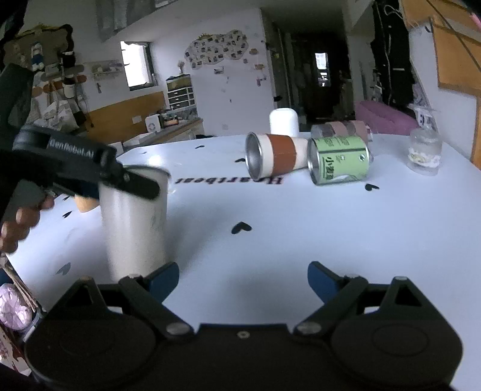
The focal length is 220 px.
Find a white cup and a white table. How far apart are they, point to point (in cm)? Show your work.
White cup: pixel (284, 122), depth ≈ 41.6 cm
White table: pixel (301, 229), depth ≈ 25.5 cm
Difference across the image ≈ 19.5 cm
Depth difference = 41.6 − 25.5 = 16.1 cm
Distance = √(difference across the image² + depth difference²) = √(19.5² + 16.1²) = 25.3 cm
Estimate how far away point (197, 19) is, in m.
2.030
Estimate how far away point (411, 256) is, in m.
0.182
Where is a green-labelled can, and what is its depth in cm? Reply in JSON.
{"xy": [340, 159], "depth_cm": 28.9}
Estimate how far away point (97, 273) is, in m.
0.231
